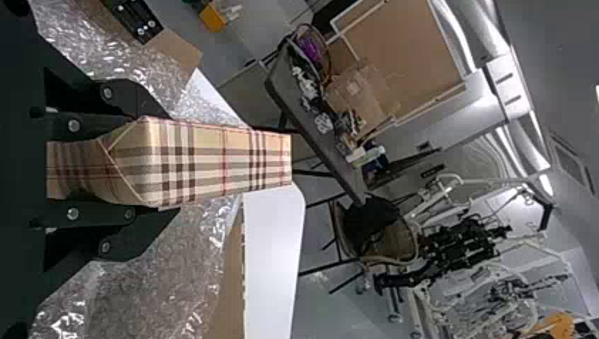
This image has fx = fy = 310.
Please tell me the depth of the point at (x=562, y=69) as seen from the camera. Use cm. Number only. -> 318.2
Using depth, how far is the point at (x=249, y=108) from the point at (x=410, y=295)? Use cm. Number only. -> 309.5
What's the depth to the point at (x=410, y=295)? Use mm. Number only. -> 3764
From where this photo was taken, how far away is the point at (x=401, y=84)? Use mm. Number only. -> 3371
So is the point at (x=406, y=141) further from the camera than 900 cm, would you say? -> Nope
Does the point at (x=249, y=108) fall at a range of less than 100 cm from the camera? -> Nope
